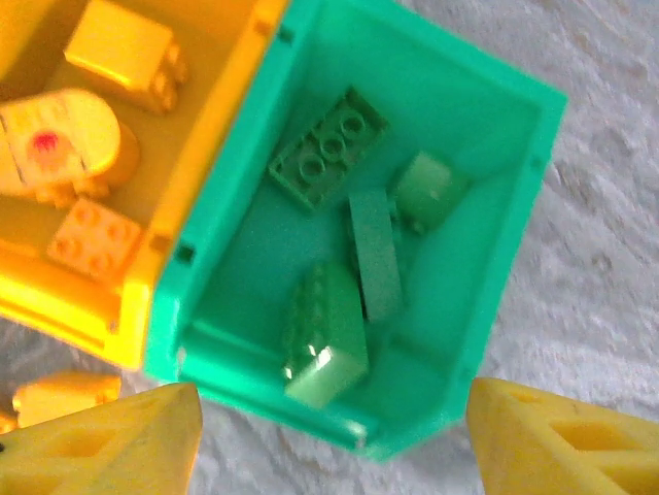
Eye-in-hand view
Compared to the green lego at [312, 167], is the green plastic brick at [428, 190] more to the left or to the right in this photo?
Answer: Right.
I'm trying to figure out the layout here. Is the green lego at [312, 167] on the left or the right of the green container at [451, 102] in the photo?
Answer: Left.
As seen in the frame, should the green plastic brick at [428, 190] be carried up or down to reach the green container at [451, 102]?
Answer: Up.
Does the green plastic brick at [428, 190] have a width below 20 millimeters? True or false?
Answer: False.
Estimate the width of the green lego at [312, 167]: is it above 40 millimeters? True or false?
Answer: False.
